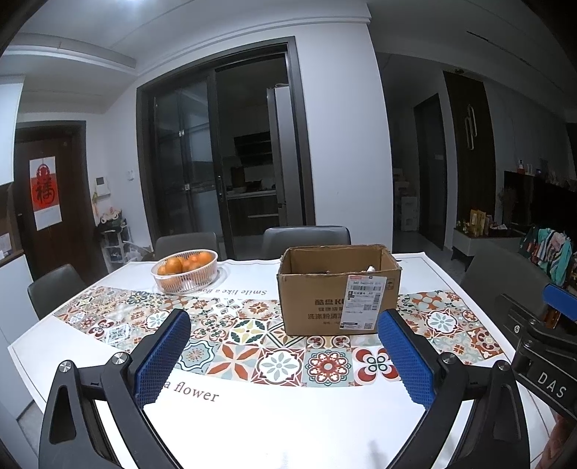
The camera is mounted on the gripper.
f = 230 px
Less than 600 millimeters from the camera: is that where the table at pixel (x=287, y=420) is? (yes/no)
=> Yes.
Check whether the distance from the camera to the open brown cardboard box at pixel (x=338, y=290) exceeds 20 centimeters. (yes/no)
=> Yes.
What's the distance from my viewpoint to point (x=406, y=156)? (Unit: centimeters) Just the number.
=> 343.2
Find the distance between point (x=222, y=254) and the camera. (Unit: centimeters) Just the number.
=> 198.9
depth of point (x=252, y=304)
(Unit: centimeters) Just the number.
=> 59.5
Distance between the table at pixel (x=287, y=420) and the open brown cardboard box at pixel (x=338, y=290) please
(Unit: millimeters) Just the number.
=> 246
